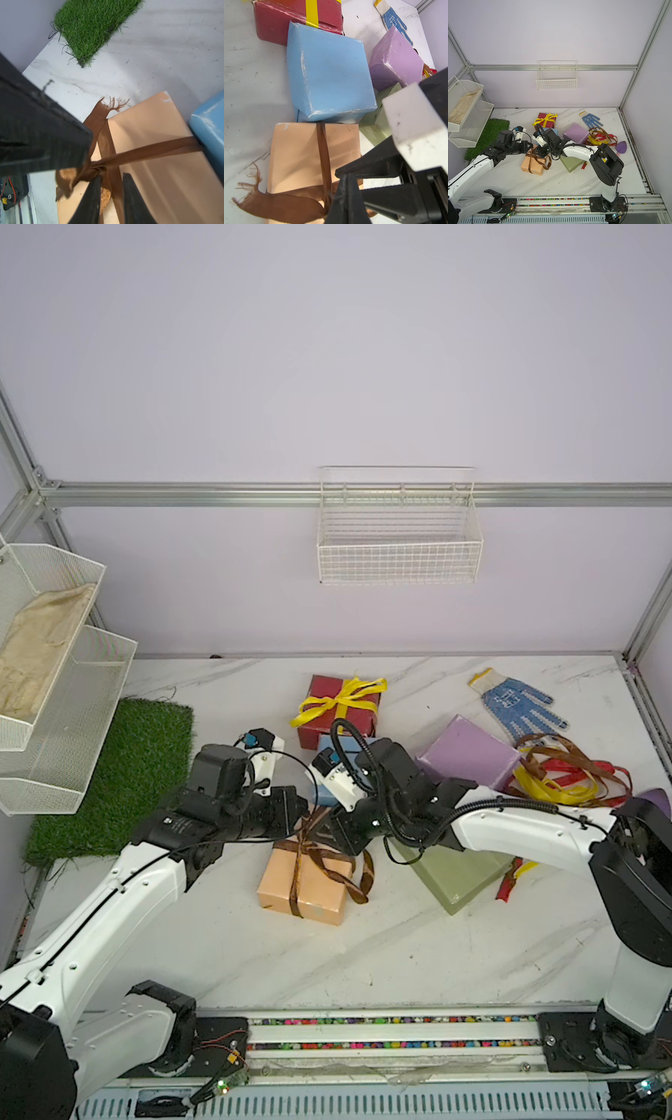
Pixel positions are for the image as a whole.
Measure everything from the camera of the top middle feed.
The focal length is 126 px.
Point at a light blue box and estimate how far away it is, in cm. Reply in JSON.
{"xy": [328, 77], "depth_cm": 19.0}
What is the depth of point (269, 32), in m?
0.207
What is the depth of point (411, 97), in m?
0.061
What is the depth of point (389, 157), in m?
0.122
